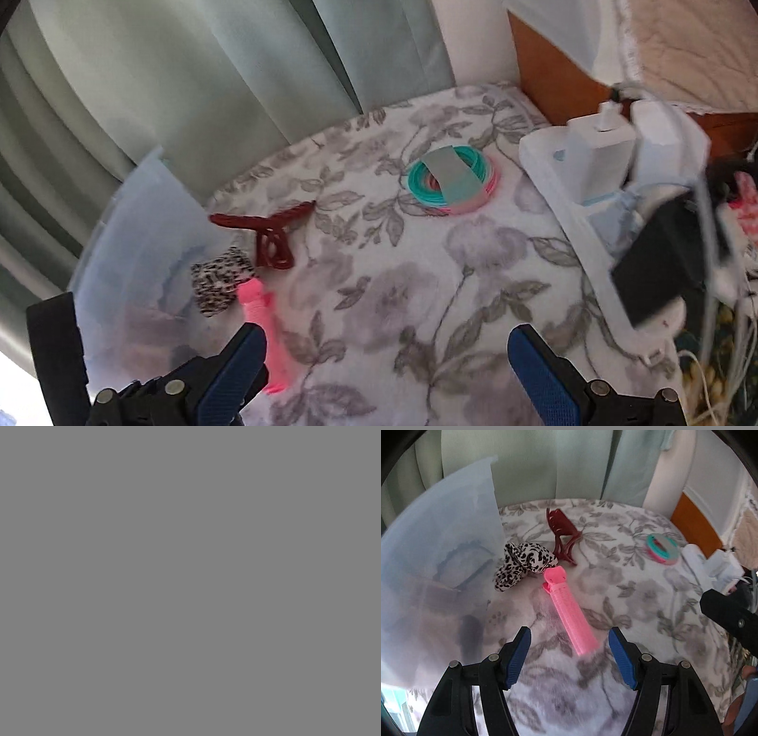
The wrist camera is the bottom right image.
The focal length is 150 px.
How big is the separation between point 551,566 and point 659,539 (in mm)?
213

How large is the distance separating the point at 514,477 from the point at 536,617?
0.295 meters

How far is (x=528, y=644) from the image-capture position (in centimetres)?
10.6

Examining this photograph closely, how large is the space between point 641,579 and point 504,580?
19.0 centimetres

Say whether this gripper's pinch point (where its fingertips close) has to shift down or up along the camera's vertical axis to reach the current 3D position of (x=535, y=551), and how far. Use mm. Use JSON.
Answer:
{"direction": "up", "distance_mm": 79}

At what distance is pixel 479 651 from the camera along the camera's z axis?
143 millimetres

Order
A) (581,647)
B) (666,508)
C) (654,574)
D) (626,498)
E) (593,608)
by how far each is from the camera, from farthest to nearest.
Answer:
(626,498), (666,508), (654,574), (593,608), (581,647)

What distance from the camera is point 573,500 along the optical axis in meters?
0.309

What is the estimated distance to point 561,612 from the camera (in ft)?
0.494

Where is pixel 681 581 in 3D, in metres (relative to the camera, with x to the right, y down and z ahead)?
(0.198, -0.018, 0.194)

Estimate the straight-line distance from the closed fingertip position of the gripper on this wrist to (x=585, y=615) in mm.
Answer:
44

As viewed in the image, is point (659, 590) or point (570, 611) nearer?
point (570, 611)

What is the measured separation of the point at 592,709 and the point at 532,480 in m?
0.404

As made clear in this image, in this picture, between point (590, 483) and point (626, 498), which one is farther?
point (626, 498)

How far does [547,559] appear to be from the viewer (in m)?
0.165

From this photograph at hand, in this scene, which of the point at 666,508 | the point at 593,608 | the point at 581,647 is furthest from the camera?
the point at 666,508

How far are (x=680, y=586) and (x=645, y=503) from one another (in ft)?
0.949

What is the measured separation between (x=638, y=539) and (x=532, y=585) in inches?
8.63

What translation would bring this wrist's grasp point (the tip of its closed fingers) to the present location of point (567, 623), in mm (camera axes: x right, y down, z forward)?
(-1, -2, 15)

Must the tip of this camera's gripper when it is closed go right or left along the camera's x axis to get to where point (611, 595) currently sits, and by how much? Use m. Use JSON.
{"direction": "right", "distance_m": 0.056}

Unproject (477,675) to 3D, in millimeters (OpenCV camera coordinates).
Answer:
(-54, 50, 61)

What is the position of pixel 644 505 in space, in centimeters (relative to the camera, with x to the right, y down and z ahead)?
(22.9, -25.9, 33.3)

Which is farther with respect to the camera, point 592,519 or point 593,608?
point 592,519

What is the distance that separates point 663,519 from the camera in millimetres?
288

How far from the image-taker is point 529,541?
9.67 inches

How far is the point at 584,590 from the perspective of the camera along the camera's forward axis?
18.9 centimetres

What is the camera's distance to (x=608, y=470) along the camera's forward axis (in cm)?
24.3
